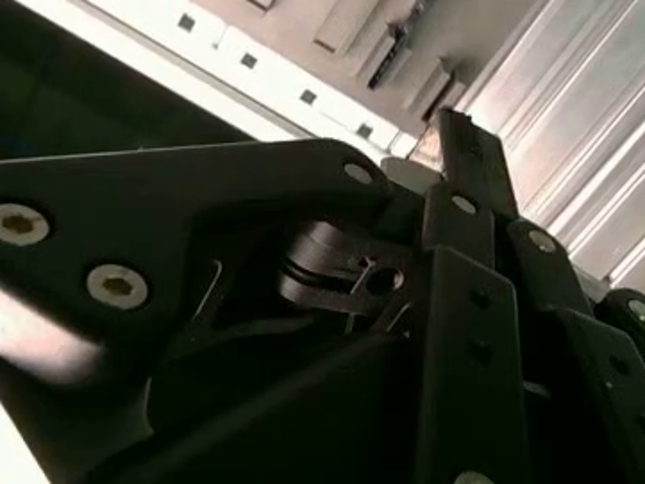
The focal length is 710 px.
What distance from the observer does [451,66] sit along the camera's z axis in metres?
0.398

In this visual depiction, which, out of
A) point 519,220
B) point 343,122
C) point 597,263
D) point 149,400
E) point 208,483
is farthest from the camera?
point 597,263

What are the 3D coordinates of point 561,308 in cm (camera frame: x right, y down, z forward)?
(3.8, 1.1, 11.1)

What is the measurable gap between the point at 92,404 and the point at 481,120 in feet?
1.220

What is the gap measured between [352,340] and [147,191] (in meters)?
0.032

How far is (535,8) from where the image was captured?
15.09 inches

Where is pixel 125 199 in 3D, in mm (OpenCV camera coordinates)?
(-24, -5, 91)

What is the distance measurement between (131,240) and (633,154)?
0.402 m

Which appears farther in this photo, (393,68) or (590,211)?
(590,211)

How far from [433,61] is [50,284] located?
1.152ft

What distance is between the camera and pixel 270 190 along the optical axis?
0.343 ft

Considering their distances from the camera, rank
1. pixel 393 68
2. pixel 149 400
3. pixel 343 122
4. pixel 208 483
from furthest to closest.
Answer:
1. pixel 343 122
2. pixel 393 68
3. pixel 149 400
4. pixel 208 483

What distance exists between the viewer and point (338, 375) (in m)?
0.084

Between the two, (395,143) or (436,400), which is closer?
(436,400)

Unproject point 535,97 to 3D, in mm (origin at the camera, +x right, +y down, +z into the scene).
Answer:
(127, -86, 408)

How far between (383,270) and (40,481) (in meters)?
0.062

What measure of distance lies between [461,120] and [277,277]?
0.071 m

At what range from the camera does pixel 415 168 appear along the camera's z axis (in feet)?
0.467

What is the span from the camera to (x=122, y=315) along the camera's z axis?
7.6 cm

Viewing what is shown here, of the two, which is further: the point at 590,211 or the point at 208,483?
the point at 590,211

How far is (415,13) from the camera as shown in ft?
1.233

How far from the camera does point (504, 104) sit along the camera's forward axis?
412mm

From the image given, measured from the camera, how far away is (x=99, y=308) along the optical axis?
2.96 inches
